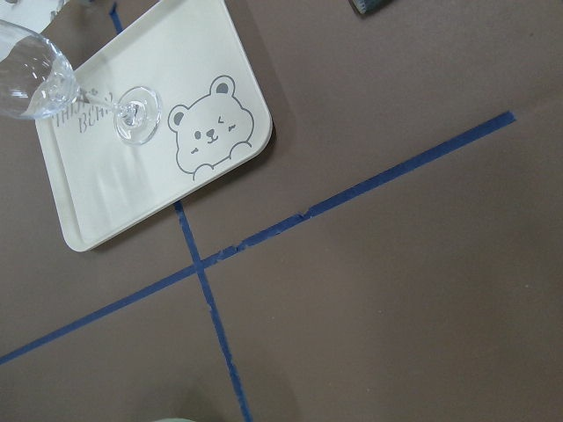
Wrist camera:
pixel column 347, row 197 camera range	0.372 m
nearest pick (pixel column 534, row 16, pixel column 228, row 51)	Pixel column 534, row 16
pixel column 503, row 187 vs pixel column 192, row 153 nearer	Pixel column 503, row 187
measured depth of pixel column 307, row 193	0.389 m
